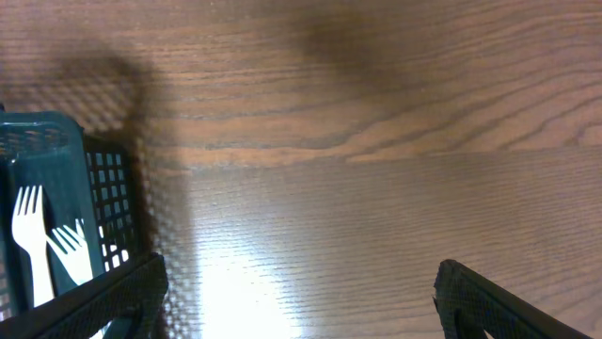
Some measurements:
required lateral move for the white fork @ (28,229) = left
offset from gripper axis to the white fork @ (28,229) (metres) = left 0.225; down 0.080
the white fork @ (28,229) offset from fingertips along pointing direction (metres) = 0.134
